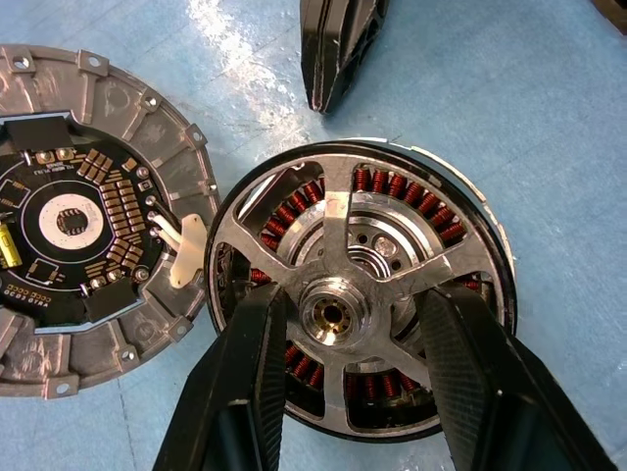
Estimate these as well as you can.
- nearer item, the surface at (177, 308) vs the spoked rotor at (338, 244): spoked rotor at (338, 244)
- measured distance the spoked rotor at (338, 244) to the surface at (400, 248) (inches): 0.9
- depth at the surface at (117, 50) (inches): 7.7
- the surface at (400, 248) depth (from camera) (inches): 4.4
- the surface at (380, 386) or the surface at (304, 52) nearer camera: surface at (380, 386)
